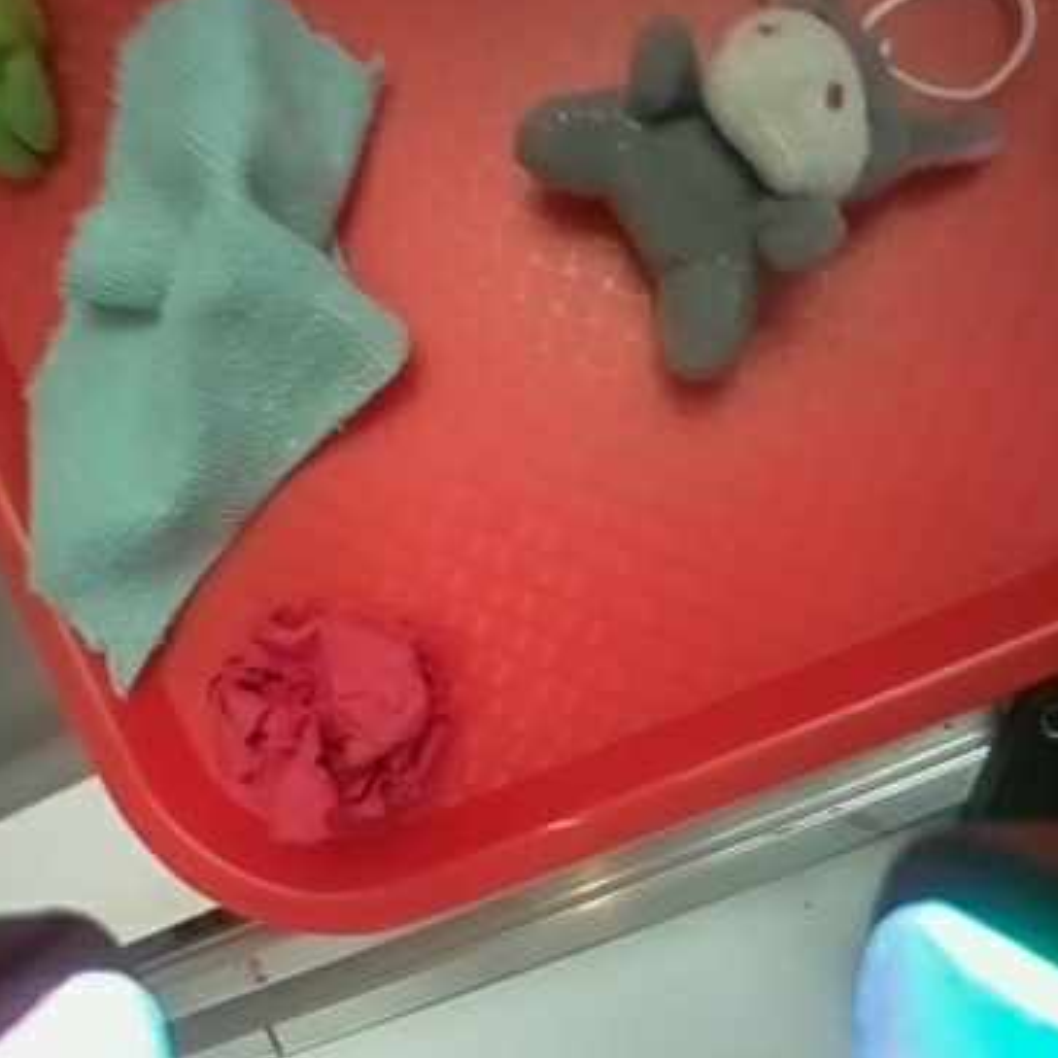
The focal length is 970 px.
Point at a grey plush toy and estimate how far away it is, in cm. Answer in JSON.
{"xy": [730, 167], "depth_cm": 16.5}
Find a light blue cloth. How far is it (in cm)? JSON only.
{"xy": [217, 345], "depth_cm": 18.1}
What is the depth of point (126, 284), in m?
0.197
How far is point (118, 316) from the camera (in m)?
0.208
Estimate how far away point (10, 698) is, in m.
0.238
